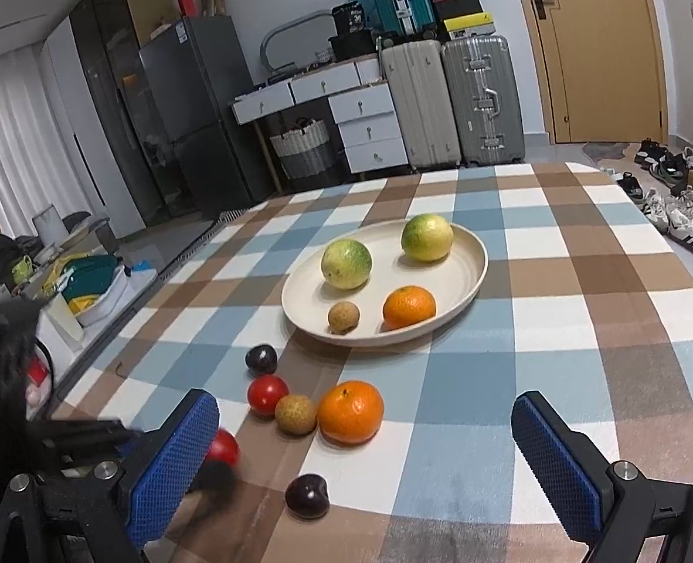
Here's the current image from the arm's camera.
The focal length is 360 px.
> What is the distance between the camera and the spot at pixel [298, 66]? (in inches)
85.8
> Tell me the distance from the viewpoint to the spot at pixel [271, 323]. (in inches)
14.2
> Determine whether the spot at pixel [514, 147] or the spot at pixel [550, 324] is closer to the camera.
spot at pixel [550, 324]
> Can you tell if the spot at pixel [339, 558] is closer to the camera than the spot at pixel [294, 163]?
Yes.
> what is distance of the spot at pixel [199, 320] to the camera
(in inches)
16.2
